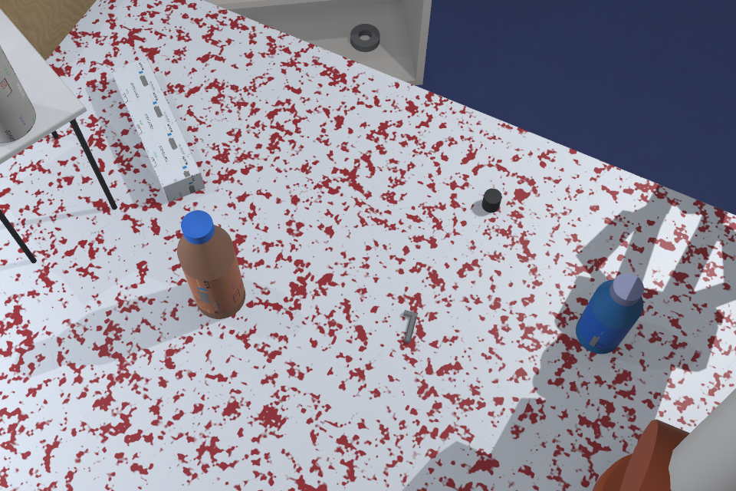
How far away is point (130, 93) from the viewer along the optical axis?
3.513ft

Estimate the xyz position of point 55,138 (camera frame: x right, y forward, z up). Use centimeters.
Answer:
(-38.0, 108.2, 13.0)

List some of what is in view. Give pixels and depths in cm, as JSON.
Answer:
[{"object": "cap", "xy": [491, 200], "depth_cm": 102.7}, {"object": "box", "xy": [158, 130], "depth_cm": 104.8}]

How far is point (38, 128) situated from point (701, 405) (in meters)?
0.728

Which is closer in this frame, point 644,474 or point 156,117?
point 644,474

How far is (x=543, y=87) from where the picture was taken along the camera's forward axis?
212.2 cm

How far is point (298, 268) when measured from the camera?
1008 millimetres

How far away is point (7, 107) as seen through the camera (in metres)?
0.797

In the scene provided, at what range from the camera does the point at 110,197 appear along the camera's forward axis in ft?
3.330

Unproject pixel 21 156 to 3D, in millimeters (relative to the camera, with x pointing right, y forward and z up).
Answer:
(-416, 1071, 106)

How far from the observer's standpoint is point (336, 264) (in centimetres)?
101.1

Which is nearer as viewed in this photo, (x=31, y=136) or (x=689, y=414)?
(x=31, y=136)

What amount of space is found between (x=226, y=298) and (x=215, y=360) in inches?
2.84

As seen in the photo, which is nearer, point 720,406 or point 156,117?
point 720,406

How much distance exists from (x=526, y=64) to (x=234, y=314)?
1.386m

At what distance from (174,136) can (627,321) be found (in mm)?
549

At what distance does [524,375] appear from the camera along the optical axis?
95.3 cm

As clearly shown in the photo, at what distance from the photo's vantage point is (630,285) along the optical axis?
871 millimetres
